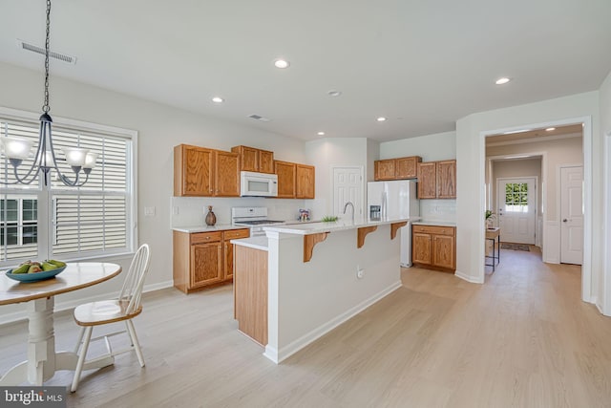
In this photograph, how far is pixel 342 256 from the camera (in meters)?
2.90

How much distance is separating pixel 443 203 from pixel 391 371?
14.2 feet

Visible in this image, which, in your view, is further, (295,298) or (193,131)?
(193,131)

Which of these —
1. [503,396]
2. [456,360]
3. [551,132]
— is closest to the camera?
[503,396]

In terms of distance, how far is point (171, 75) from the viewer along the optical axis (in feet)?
9.86

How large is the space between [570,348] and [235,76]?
13.8 ft

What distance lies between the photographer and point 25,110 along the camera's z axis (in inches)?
115

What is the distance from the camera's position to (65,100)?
10.4 feet

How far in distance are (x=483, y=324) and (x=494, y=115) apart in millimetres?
3084

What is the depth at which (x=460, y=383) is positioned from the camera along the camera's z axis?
6.30ft

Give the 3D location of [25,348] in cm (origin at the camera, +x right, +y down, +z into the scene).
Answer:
(-246, 126, 235)

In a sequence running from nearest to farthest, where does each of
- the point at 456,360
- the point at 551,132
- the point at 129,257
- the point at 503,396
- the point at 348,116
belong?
the point at 503,396, the point at 456,360, the point at 129,257, the point at 348,116, the point at 551,132

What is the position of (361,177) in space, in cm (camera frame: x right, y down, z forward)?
(123, -59, 592)

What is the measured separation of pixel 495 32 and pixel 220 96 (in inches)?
120

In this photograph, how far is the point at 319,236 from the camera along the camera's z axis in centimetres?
236

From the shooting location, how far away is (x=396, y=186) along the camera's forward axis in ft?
18.1

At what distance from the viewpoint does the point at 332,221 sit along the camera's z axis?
306 centimetres

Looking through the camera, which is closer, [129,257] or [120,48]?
[120,48]

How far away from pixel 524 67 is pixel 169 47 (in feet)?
11.6

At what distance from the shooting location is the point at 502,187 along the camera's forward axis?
27.4ft

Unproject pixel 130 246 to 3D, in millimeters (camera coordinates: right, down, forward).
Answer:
(-2424, 581, 3709)

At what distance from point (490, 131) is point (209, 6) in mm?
4186
